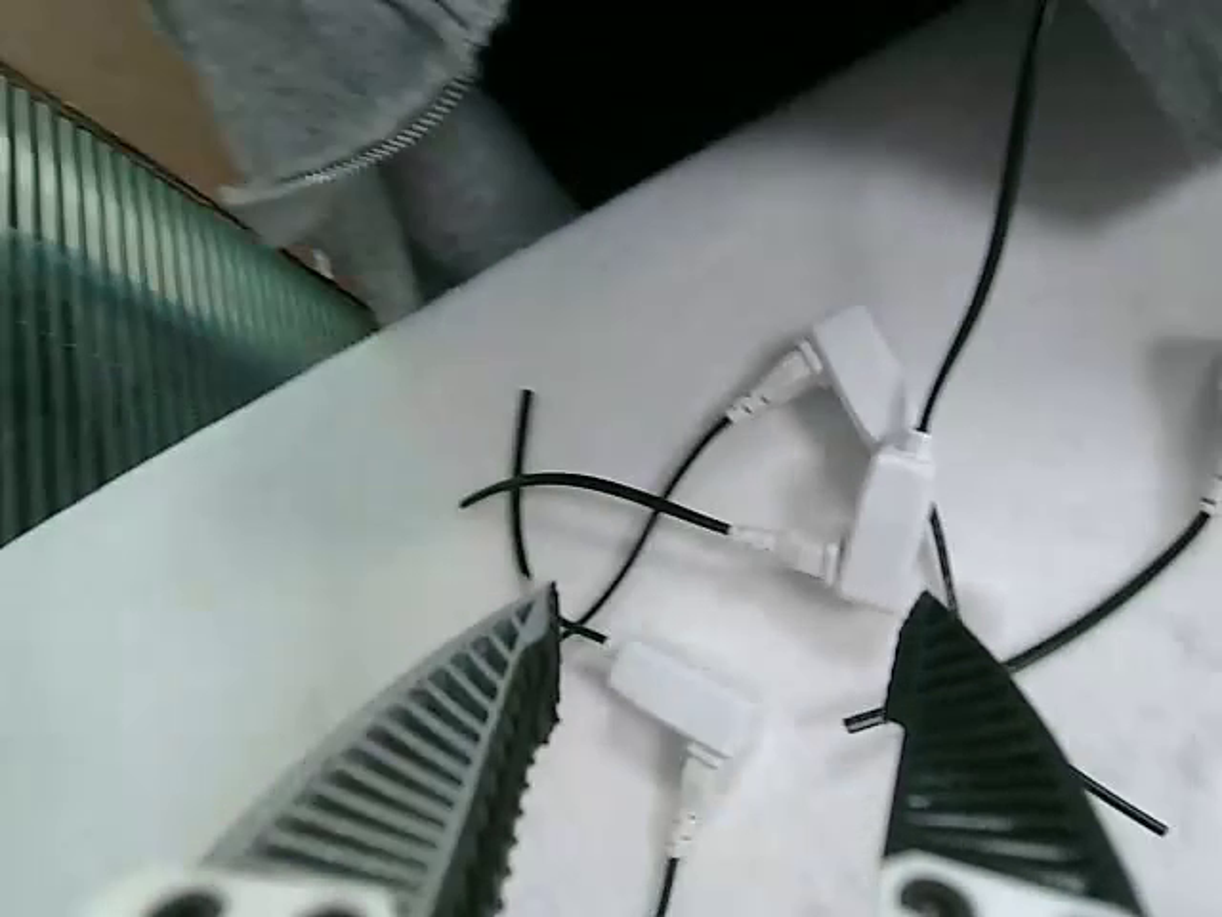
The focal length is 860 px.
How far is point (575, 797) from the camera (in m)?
0.30
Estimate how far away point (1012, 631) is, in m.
0.27
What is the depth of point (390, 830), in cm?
8.7
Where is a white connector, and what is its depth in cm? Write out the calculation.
Location: (795, 373)
Edge pixels: (734, 421), (818, 358)
Apparent span = sqrt((818 - 734)^2 + (421 - 358)^2) = 105 px
Real span ≈ 3.7 cm
Depth = focal length * real span / apparent span = 860 * 3.7 / 105 = 30.3 cm
